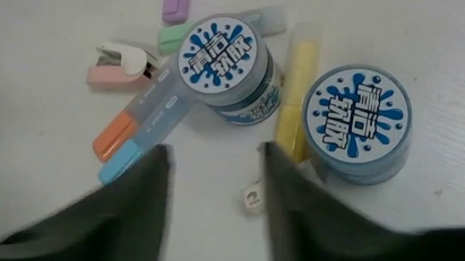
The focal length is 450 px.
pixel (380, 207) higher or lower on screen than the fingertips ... lower
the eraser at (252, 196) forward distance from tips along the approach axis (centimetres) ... 7.6
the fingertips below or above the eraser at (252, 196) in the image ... above
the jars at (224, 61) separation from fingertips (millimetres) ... 160
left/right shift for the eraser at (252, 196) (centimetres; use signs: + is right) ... +2.1
